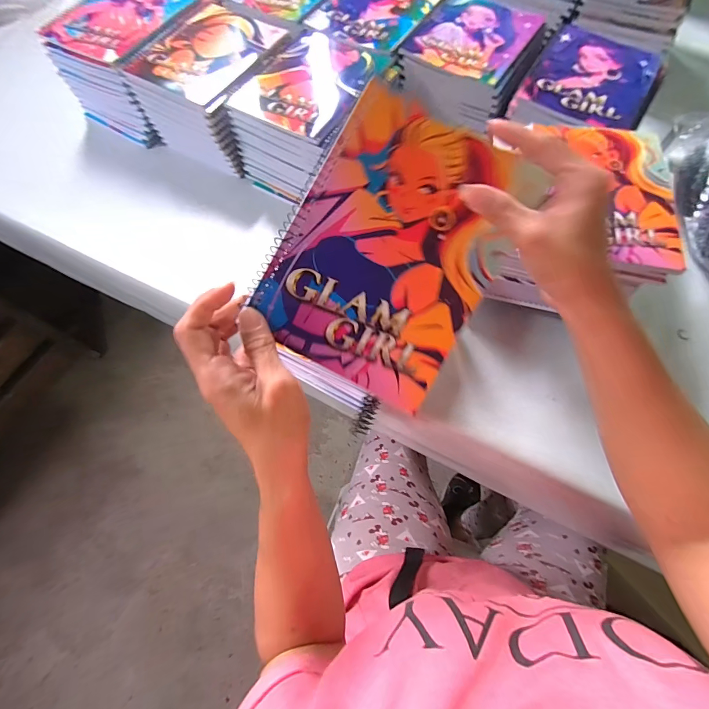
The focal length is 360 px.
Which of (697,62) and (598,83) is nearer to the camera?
(598,83)

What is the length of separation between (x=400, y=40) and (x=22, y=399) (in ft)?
4.793

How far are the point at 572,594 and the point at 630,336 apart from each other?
421 mm

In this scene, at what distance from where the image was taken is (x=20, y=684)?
2.978 ft

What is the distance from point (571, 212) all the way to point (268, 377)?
21.9 cm

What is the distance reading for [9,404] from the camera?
3.792ft

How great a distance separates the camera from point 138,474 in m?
1.231

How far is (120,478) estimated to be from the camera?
47.64 inches

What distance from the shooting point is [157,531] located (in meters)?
1.160

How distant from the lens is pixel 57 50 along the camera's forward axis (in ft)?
1.697

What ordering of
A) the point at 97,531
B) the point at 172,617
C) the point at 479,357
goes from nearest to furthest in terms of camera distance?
the point at 479,357 < the point at 172,617 < the point at 97,531

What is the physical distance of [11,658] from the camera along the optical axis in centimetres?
96.4

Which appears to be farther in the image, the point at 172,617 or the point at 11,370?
the point at 11,370

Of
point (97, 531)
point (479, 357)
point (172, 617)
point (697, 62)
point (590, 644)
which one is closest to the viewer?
point (590, 644)

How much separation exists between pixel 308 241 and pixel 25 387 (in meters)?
1.419

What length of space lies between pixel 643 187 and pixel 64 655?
1.576 m

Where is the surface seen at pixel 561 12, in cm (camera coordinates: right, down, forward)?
(34.3, -56.6, 59.8)

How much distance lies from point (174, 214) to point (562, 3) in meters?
0.713

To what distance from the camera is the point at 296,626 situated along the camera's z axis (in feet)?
0.905

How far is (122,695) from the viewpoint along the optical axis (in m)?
0.927

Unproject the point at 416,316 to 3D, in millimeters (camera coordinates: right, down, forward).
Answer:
(47, -29, 271)

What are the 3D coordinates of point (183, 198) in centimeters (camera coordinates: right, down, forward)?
(-26.6, -24.2, 56.2)

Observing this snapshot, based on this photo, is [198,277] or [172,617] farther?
[172,617]
